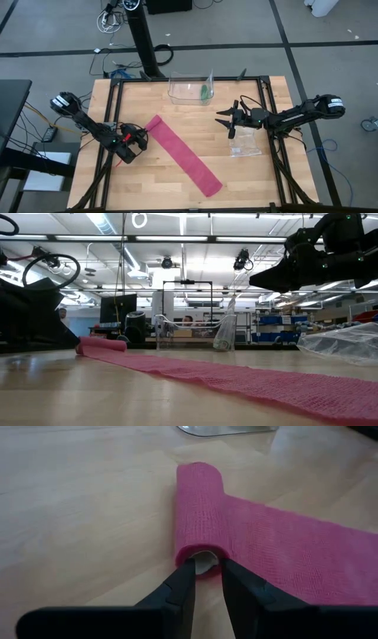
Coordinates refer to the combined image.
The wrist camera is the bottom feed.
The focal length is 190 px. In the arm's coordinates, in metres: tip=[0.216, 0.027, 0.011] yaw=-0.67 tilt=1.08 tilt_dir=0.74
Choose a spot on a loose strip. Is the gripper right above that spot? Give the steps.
Loose strip: at (295, 556)
Spot straight below the gripper: (202, 576)
Offset right in the picture ≈ 0.091 m
Offset up in the picture ≈ 0.036 m
Picture right, in the arm's axes = (cos(yaw), sin(yaw)) = (cos(-0.67), sin(-0.67)) = (0.784, -0.621)
Picture up, in the arm's axes = (-sin(yaw), cos(yaw)) = (0.621, 0.784)
Move = offset right × picture right + offset up × picture up = 0.091 × (0.784, -0.621) + 0.036 × (0.621, 0.784) = (0.094, -0.028) m
Goal = tip + move = (0.216, 0.027) + (0.094, -0.028) = (0.310, -0.001) m
Distance to move = √(0.094² + (-0.028)²) = 0.098 m
Lined up (within 0.02 m)? 0.098 ≥ 0.02, so no
